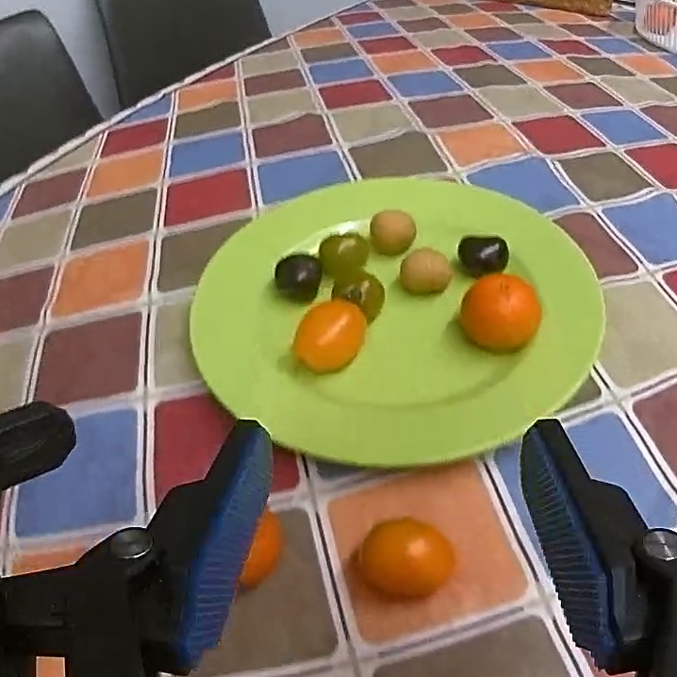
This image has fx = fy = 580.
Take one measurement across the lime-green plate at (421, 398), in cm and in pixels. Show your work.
Physical size ≈ 21.4 cm
Opposite edges: (190, 322), (603, 322)
Size in pixels = 603 - 190 = 413 px
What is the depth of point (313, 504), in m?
0.232
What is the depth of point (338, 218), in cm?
37.2
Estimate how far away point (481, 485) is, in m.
0.238
